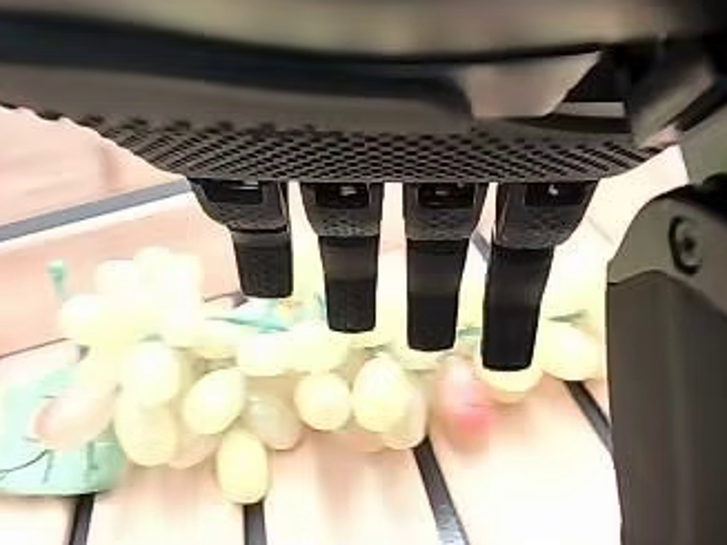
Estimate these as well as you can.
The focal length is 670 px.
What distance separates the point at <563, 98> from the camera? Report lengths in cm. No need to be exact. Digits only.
7
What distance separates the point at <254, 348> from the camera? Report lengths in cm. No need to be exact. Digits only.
25
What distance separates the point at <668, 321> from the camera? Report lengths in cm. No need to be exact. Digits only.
7
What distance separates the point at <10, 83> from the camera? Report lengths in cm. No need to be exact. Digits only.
6
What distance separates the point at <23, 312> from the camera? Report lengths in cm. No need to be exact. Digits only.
37
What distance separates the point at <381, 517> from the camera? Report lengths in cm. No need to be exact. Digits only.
23
